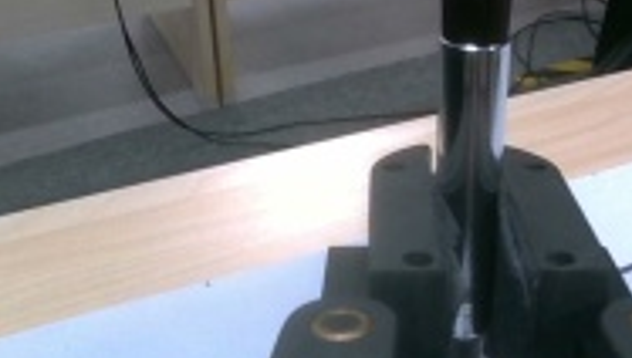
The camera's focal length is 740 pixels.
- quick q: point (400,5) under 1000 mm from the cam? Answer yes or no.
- no
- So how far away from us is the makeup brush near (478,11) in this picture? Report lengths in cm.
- It's about 8.2 cm away.
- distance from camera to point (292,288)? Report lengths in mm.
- About 307 mm.
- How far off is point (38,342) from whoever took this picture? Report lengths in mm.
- The camera is 288 mm from point (38,342).
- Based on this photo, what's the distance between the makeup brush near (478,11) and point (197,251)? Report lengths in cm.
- Approximately 28.9 cm.
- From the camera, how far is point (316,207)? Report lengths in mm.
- 379 mm from the camera.
